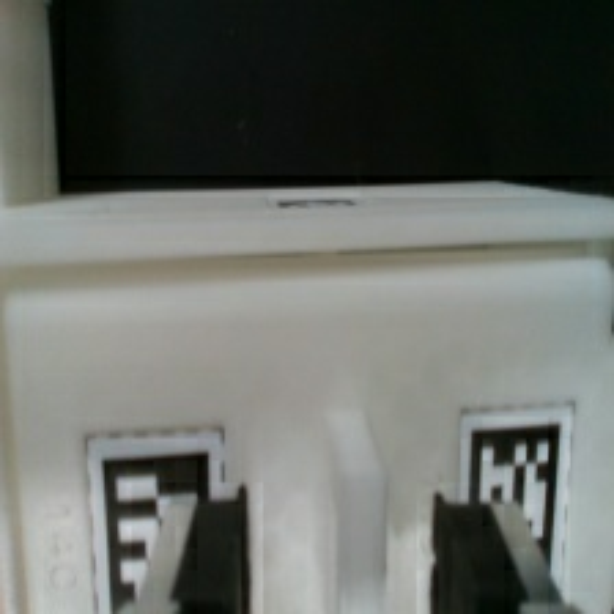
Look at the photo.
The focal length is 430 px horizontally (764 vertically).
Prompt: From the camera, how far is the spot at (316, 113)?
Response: Its depth is about 13.4 centimeters.

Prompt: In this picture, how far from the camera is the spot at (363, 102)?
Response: Roughly 13.6 centimeters from the viewpoint.

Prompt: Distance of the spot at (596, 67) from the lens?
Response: The spot at (596, 67) sits about 14.5 centimeters away.

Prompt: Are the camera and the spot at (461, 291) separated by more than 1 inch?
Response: Yes.

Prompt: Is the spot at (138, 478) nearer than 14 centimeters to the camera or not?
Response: Yes.

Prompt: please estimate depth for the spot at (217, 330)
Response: The spot at (217, 330) sits about 8.5 centimeters away.

